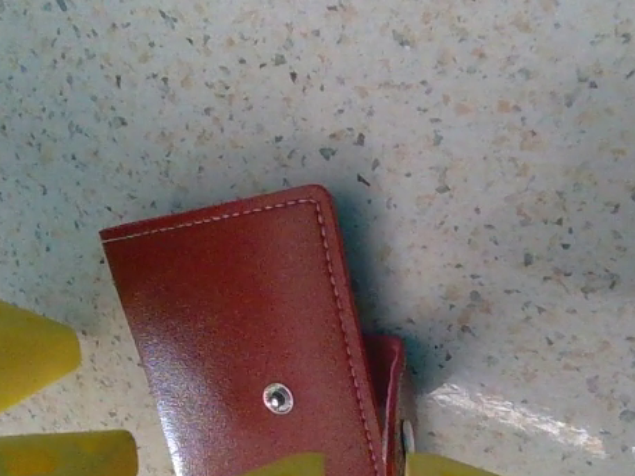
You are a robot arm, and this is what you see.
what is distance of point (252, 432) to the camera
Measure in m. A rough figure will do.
Roughly 0.15 meters.
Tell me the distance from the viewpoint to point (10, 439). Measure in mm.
About 122 millimeters.
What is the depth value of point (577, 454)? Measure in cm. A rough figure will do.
Approximately 13 centimeters.
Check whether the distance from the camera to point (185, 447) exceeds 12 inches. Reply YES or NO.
NO.
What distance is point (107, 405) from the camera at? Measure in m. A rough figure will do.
That's 0.21 meters.
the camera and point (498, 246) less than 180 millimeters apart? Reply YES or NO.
YES.
